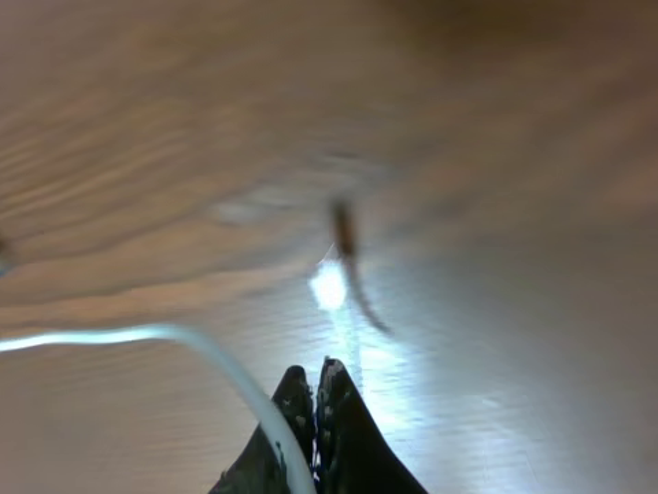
Out of the spot at pixel (241, 408) and the spot at pixel (399, 172), closest to the camera is the spot at pixel (399, 172).
The depth of the spot at pixel (522, 213) is 0.184 m.
Measured point to point, the spot at pixel (522, 213) and the spot at pixel (399, 172) are 0.052 m apart.
The distance from the camera to the spot at pixel (321, 190) is 0.198 m.
The spot at pixel (159, 323) and the spot at pixel (368, 89) differ in depth, and the closer of them is the spot at pixel (368, 89).
The spot at pixel (411, 379) lies at roughly 0.217 m from the camera.
